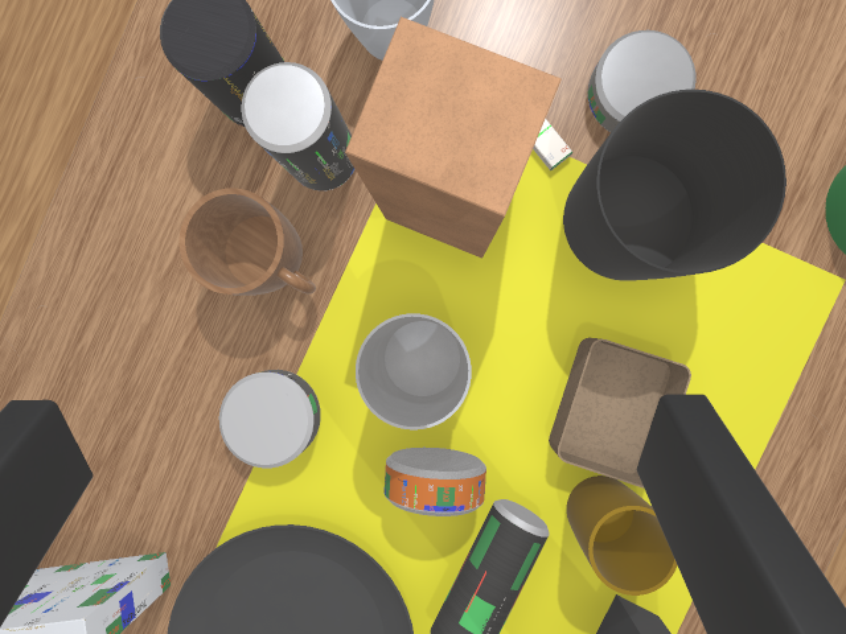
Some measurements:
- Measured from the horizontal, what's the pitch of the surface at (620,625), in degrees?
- 90 degrees.
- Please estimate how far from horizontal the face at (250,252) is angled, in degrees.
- 0 degrees.
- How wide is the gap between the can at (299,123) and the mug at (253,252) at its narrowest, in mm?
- 31 mm.
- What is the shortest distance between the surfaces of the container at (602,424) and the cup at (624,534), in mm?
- 5 mm.
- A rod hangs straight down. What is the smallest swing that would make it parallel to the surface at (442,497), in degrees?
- 81 degrees.
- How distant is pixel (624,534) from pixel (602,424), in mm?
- 100 mm.
